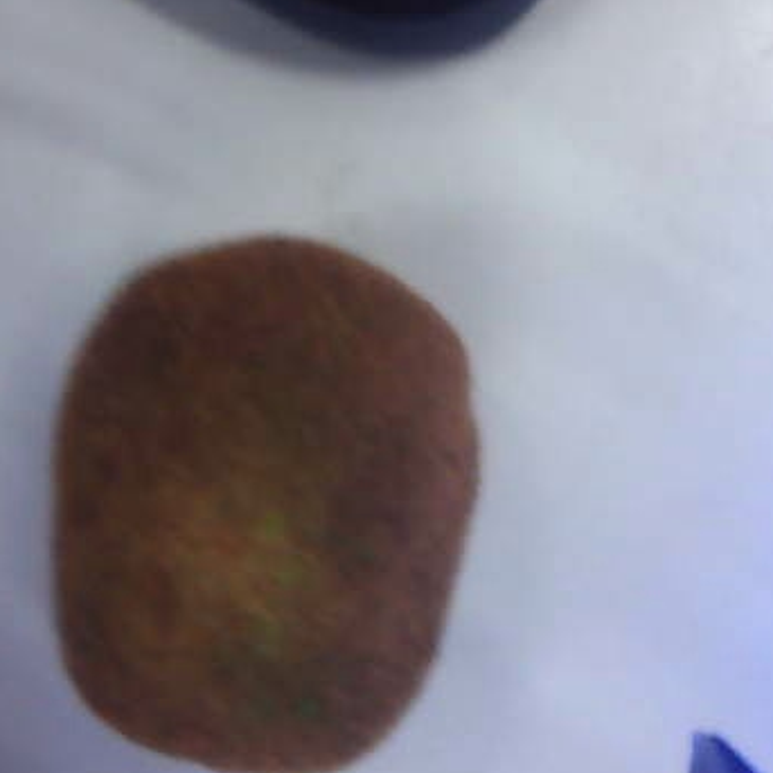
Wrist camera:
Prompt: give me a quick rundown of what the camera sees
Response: A brown, fuzzy-looking oval fruit that looks like a kiwi sits on a pale, whitish surface. Part of a dark rounded object shows at the top edge, and a small pointed blue piece is in the bottom right corner. The image is fairly blurry.

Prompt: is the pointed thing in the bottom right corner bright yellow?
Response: No, the pointed thing in that corner is blue.

Prompt: In the wrist image, what vertical offset does the kiwi seen at <264, 503> have from the end effector's pointing axis?
Response: Up: 0.7 centimetres

